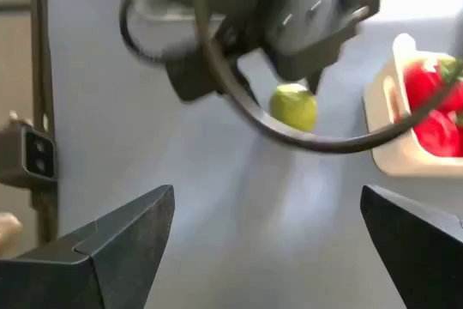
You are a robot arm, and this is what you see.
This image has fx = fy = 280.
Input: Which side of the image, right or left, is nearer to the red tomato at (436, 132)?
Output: right
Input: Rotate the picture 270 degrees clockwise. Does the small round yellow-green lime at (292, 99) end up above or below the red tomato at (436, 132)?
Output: below
